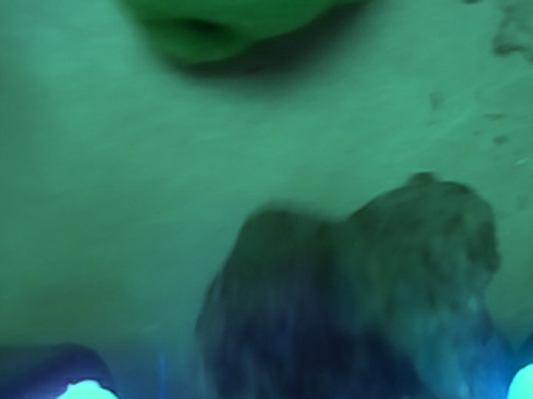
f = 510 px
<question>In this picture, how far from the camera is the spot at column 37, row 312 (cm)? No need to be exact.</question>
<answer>8</answer>
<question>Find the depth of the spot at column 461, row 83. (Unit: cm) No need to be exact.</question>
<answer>7</answer>
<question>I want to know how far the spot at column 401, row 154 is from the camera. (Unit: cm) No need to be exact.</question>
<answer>8</answer>
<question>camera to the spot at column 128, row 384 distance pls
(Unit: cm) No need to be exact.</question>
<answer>8</answer>
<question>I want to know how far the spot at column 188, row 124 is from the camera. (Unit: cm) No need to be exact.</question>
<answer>8</answer>
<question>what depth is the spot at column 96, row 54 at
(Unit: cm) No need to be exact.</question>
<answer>7</answer>
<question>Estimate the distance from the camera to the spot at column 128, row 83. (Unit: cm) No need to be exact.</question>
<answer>7</answer>
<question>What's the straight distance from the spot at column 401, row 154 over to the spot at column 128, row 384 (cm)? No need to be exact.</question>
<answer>5</answer>
